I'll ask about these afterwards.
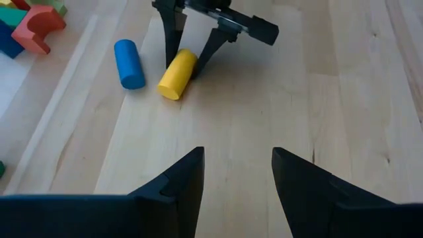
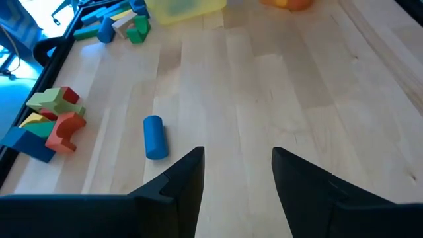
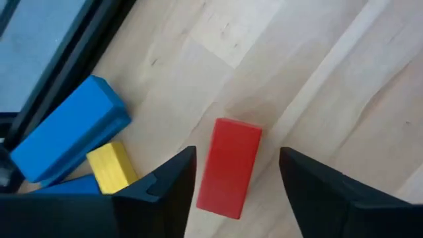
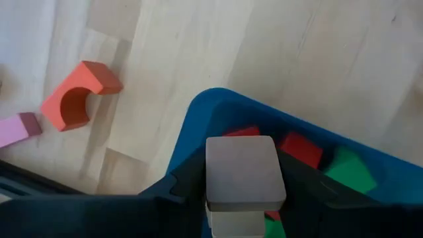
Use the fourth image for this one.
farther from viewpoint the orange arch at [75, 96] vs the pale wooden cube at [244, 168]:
the orange arch
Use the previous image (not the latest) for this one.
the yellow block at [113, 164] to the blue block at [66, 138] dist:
37 mm
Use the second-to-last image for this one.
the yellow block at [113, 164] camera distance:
162 mm
